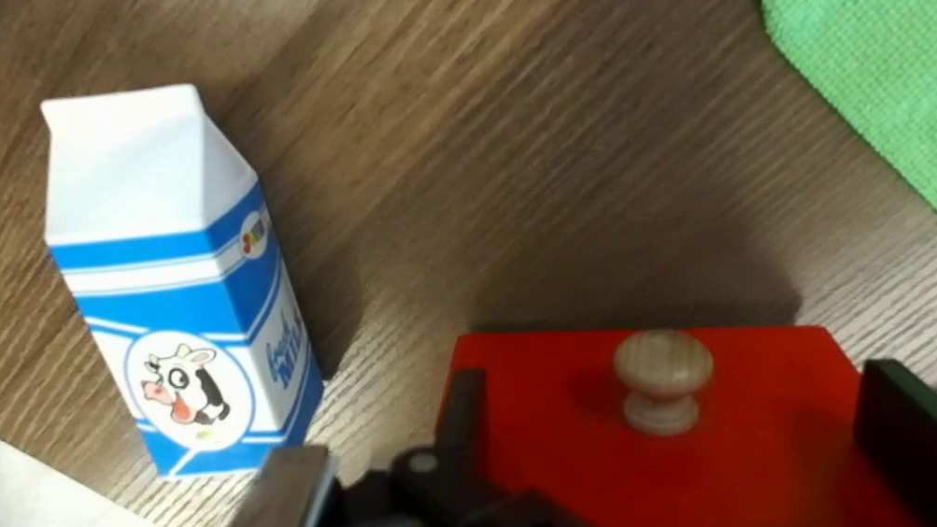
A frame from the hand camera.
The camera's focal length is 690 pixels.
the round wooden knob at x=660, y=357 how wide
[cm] 2.0 centimeters
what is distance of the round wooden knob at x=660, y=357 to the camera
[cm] 16.7 centimeters
